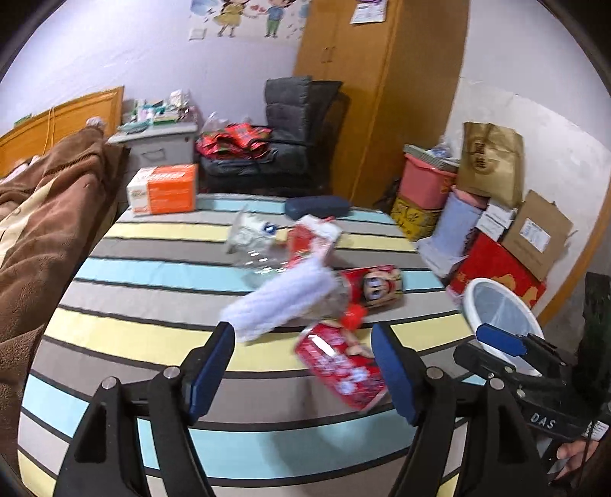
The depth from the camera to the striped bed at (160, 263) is 272 mm.
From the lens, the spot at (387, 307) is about 288 mm away.
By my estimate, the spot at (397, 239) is 441 mm from the camera.
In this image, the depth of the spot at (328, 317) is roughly 205 mm.
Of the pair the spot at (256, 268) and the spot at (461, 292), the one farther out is the spot at (461, 292).
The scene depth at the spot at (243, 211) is 303 mm.
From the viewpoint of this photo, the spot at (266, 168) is 832 mm away.
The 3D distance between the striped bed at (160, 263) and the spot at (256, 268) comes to 131 mm.
